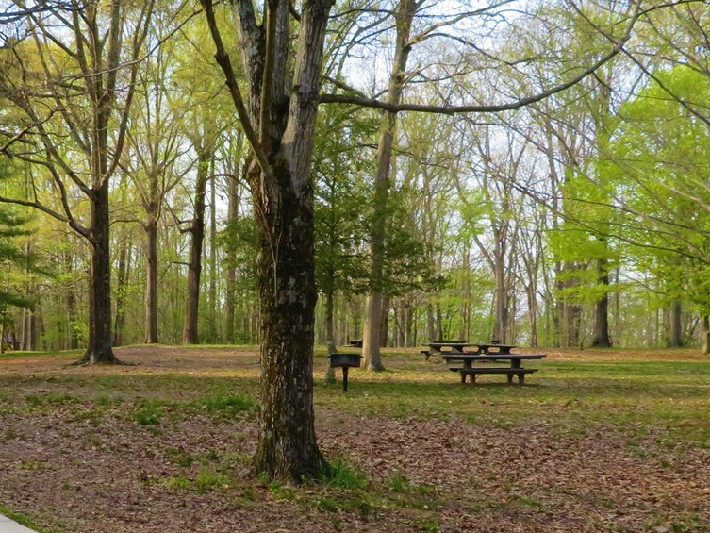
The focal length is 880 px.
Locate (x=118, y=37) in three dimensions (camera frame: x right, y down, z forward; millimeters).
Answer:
(-5435, -5283, 19979)

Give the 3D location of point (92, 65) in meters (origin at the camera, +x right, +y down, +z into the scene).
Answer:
(-5.83, -4.49, 19.25)

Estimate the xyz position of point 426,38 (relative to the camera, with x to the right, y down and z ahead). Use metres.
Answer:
(1.17, -3.92, 15.83)

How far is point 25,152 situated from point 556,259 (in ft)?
62.8

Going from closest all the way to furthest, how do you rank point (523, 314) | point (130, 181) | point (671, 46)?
1. point (671, 46)
2. point (130, 181)
3. point (523, 314)

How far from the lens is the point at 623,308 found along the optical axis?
5477 cm

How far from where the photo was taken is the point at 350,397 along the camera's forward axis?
14.4 m

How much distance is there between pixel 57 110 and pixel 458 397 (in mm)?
9513

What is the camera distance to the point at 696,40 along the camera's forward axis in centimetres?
1172

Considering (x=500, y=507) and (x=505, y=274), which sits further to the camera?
(x=505, y=274)

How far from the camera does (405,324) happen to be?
2045 inches

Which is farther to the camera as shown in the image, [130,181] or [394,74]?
[130,181]

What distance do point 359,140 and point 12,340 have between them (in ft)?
131

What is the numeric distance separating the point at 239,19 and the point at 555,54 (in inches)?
272

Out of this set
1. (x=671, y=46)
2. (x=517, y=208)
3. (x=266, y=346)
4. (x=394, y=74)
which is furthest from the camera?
(x=517, y=208)

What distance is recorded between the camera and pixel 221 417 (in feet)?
37.4

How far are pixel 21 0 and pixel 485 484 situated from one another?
12723 mm

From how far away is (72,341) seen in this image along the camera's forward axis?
5385cm

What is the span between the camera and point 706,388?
55.6 ft

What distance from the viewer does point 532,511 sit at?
24.9ft

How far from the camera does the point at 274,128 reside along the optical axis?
741 cm

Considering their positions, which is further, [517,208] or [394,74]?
[517,208]

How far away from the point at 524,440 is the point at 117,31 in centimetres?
1384
